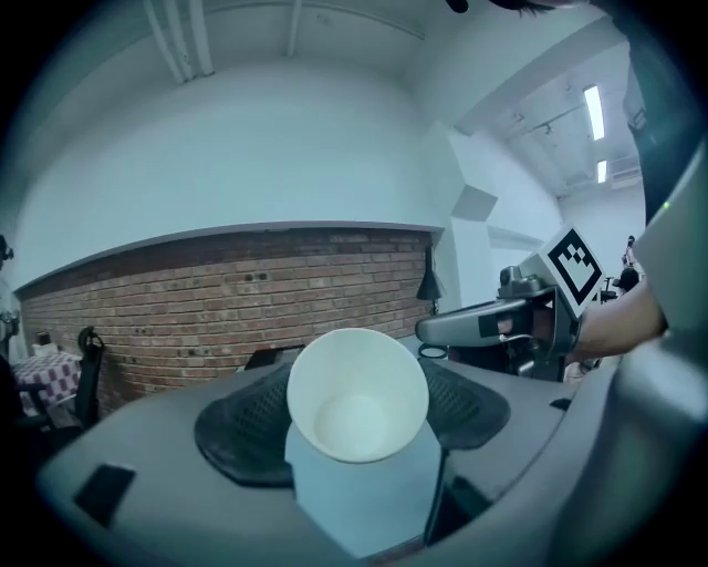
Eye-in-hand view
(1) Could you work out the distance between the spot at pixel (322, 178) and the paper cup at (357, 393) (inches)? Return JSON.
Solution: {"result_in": 34.4}
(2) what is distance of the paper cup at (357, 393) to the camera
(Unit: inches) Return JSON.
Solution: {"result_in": 3.4}
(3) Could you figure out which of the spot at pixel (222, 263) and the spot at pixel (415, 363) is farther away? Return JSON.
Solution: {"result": "spot at pixel (222, 263)"}
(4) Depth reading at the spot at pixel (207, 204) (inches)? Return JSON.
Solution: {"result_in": 22.2}
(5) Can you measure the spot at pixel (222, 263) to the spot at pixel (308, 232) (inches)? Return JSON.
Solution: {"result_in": 18.2}
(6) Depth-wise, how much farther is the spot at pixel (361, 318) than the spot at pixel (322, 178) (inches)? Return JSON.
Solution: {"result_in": 7.0}
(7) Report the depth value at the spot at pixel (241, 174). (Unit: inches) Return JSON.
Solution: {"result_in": 24.1}
